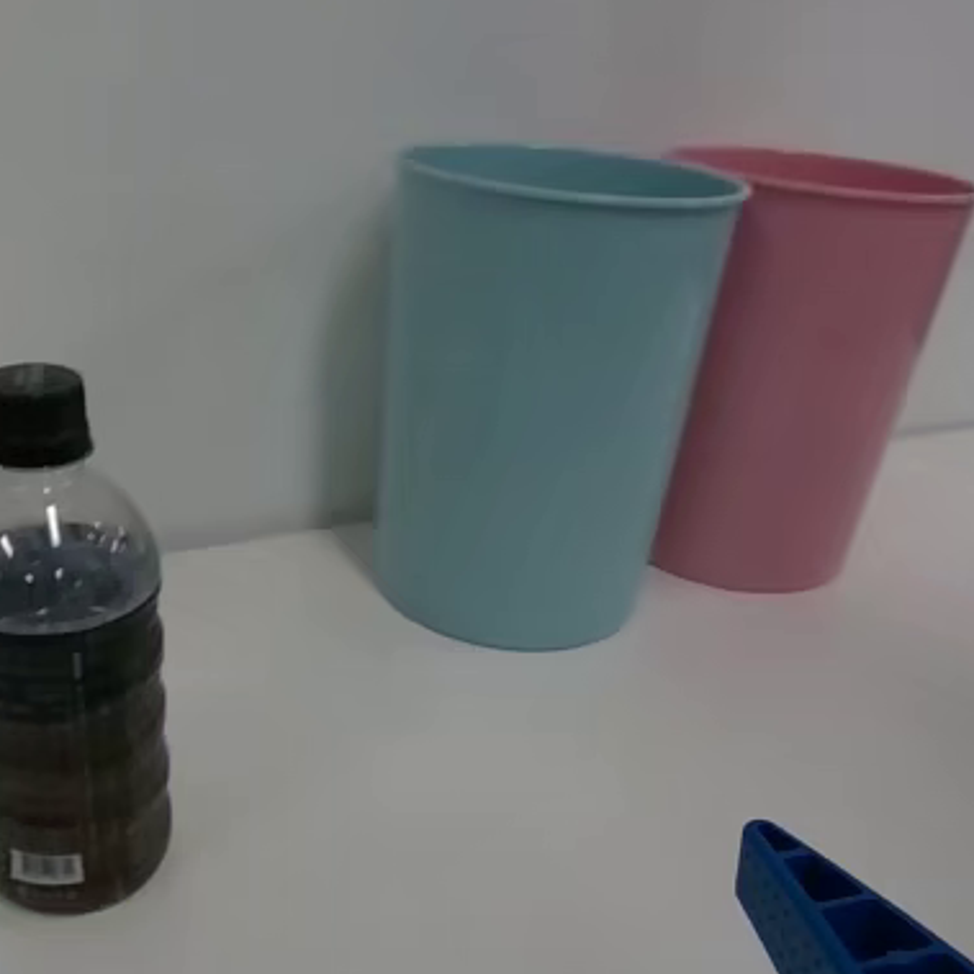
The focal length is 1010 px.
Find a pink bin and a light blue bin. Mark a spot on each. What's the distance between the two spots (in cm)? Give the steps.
Pink bin: pixel (823, 304), depth: about 49.6 cm
Light blue bin: pixel (540, 368), depth: about 43.8 cm
Difference in the image plane: about 15.6 cm
Depth difference = 49.6 - 43.8 = 5.8 cm
Distance = sqrt(difference in the image plane^2 + depth difference^2) = sqrt(15.6^2 + 5.8^2) = 16.6 cm
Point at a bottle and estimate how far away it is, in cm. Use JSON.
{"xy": [50, 602], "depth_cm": 29.0}
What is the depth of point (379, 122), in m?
0.52
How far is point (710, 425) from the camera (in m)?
0.55
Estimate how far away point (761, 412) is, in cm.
53.0
